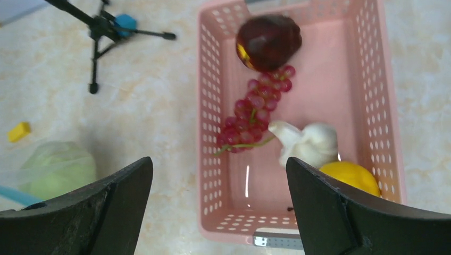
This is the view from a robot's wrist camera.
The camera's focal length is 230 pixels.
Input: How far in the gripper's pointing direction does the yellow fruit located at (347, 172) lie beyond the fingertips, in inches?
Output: Estimated 1.7 inches.
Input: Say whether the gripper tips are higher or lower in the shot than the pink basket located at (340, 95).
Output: In the shot, the gripper tips appear lower than the pink basket located at (340, 95).
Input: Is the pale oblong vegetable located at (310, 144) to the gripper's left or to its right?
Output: Right for the pale oblong vegetable located at (310, 144).
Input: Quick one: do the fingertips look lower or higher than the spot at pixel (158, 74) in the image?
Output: In the image, the fingertips appear lower than the spot at pixel (158, 74).
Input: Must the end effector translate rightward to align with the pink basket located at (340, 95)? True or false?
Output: true
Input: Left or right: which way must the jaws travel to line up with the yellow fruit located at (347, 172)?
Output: Should be right.
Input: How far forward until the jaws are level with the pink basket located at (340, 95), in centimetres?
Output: The pink basket located at (340, 95): 15.5 centimetres.
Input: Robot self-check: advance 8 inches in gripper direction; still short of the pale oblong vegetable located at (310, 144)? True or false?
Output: false
